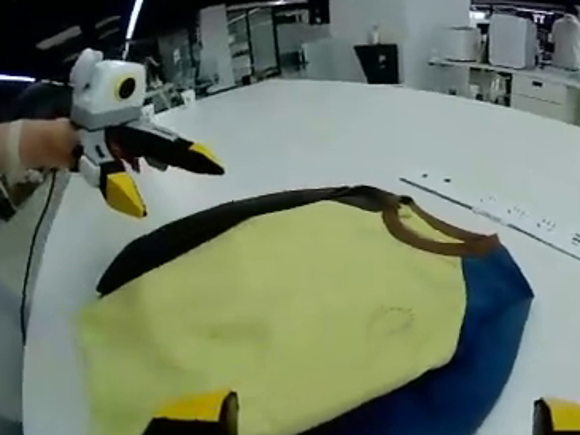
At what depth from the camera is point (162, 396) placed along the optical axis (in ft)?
0.708

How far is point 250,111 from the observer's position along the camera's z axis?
3.513ft

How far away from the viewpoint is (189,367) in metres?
0.236

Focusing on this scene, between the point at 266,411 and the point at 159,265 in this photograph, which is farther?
the point at 159,265

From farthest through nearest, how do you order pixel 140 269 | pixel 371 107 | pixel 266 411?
pixel 371 107 → pixel 140 269 → pixel 266 411

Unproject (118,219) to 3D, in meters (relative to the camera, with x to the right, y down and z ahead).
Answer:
(-0.300, -0.001, 0.526)

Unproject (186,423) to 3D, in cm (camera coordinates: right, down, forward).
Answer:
(-3.5, 5.9, 8.5)

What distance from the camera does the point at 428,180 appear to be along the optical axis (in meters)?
0.444

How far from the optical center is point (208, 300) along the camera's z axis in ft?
0.972

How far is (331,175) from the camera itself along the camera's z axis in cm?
50.5

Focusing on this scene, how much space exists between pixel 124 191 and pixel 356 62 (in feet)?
6.678

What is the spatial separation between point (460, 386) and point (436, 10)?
3135 mm

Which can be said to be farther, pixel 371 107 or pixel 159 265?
pixel 371 107

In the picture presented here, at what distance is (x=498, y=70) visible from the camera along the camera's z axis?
5.954 feet

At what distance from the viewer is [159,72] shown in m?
5.259

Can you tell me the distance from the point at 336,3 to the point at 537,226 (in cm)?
327.2

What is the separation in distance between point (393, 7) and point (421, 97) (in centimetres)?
197.2

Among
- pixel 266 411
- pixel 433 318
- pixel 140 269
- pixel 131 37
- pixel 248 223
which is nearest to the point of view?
pixel 266 411

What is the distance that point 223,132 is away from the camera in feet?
2.865

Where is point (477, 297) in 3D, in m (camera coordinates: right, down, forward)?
(0.149, 0.065, 0.234)

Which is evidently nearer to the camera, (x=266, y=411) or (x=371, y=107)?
(x=266, y=411)

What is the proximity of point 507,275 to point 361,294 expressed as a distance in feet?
0.433

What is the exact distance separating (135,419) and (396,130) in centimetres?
66.4
